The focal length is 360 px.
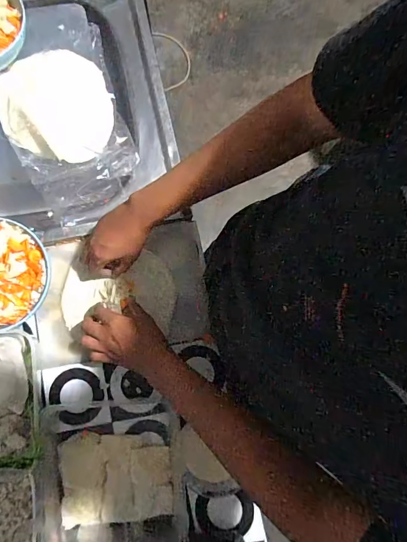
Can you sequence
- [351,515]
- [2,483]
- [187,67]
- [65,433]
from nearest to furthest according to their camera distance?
1. [351,515]
2. [2,483]
3. [65,433]
4. [187,67]

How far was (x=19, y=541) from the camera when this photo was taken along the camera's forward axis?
46.1cm

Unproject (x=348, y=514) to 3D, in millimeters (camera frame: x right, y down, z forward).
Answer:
(119, 214, 359)

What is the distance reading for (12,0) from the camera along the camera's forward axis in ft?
1.865

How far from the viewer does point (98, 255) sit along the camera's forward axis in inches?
20.22

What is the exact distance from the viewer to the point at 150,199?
48.9 centimetres

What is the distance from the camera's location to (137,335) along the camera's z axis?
0.502 m

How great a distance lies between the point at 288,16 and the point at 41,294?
74.44 inches

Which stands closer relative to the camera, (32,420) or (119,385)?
(32,420)

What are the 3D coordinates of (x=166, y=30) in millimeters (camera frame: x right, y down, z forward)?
(-193, -1111, 1648)

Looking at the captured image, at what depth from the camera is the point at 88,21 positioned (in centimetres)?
63.9

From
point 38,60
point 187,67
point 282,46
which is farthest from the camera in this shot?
point 282,46

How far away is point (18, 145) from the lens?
57.3cm

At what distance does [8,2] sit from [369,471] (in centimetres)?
83.9

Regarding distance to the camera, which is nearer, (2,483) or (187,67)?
(2,483)

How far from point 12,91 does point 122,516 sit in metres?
0.725

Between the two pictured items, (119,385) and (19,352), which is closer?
(19,352)

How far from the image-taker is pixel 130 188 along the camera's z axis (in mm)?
625

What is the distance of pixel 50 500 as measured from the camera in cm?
52.4

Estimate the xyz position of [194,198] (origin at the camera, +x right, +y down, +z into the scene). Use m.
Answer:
(-0.019, -0.094, 0.476)

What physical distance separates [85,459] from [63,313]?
222mm

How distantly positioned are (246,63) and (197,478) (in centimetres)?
179.8

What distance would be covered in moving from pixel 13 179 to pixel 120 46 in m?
0.327
